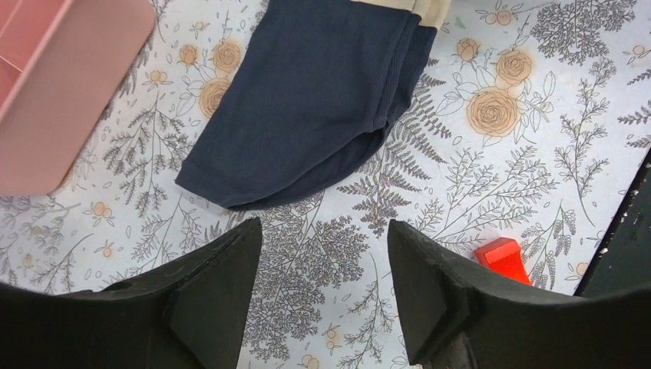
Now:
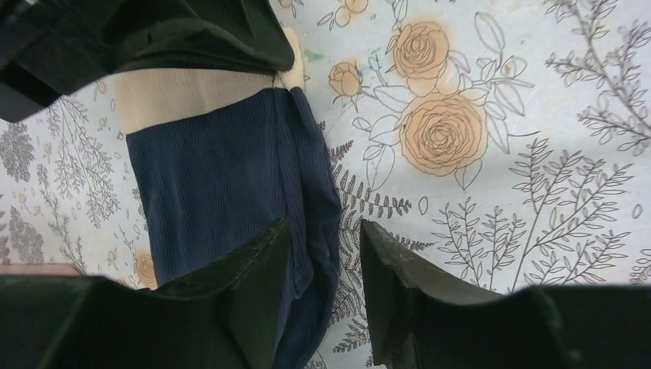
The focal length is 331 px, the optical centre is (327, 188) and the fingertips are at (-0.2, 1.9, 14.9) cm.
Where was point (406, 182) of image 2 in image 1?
[457, 123]
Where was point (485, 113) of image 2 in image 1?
[520, 118]
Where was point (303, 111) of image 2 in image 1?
[428, 43]
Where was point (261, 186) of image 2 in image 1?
[369, 54]
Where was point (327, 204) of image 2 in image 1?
[405, 100]
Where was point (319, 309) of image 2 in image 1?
[357, 156]
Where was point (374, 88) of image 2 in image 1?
[478, 65]
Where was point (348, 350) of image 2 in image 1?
[347, 193]
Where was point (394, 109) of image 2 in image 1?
[479, 83]
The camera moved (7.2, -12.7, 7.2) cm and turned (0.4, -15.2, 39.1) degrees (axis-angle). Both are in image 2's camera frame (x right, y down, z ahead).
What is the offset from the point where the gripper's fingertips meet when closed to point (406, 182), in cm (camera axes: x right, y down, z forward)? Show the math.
Match in image 1: (457, 123)
Lens distortion: small
With the camera's turn undone = (457, 123) rotated by (-0.4, 15.2, -39.1) degrees = (481, 10)
Parallax in y = 10 - 182 = -172 px
Pixels from centre = 10 - 188 = -178 px
Depth = (focal length · move down - pixels from centre · move ahead) / parallax = (331 · (-12.7) - (-178) · 7.2) / (-172) = (-4203.7 - (-1281.6)) / (-172) = -2922.1 / (-172) = 17.0 cm
Right of the camera = (x - centre x) · depth / focal length = (406 - 327) · 17.0 / 331 = 4.1 cm
Down from the camera = (y - centre y) · depth / focal length = (182 - 188) · 17.0 / 331 = -0.3 cm
Offset = (right, down, depth) - fingertips = (4.1, -0.3, 17.0) - (-0.2, 1.9, 14.9) = (4.3, -2.2, 2.1) cm
Between the fingers? no
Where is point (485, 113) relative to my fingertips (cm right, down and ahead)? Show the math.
Match in image 1: (520, 118)
Lens distortion: small
With the camera's turn undone = (520, 118) rotated by (-0.4, 15.2, -39.1) degrees = (541, -50)
Parallax in y = -50 - 113 = -163 px
Pixels from centre = -50 - 188 = -238 px
Depth = (focal length · move down - pixels from centre · move ahead) / parallax = (331 · (-12.7) - (-238) · 7.2) / (-163) = (-4203.7 - (-1713.6)) / (-163) = -2490.1 / (-163) = 15.3 cm
Right of the camera = (x - centre x) · depth / focal length = (485 - 327) · 15.3 / 331 = 7.3 cm
Down from the camera = (y - centre y) · depth / focal length = (113 - 188) · 15.3 / 331 = -3.5 cm
Offset = (right, down, depth) - fingertips = (7.3, -3.5, 15.3) - (-0.2, 1.9, 14.9) = (7.5, -5.4, 0.4) cm
Between the fingers? no
